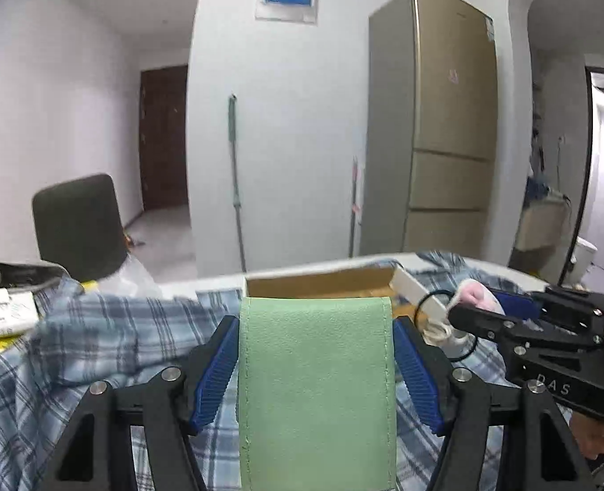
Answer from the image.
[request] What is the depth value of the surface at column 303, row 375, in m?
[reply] Its depth is about 0.104 metres.
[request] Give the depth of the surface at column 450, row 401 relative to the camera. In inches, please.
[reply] Its depth is about 2.5 inches.
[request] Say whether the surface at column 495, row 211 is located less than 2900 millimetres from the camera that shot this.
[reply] yes
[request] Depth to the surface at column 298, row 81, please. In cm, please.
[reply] It's about 121.2 centimetres away.
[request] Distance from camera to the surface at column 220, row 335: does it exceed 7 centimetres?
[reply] yes
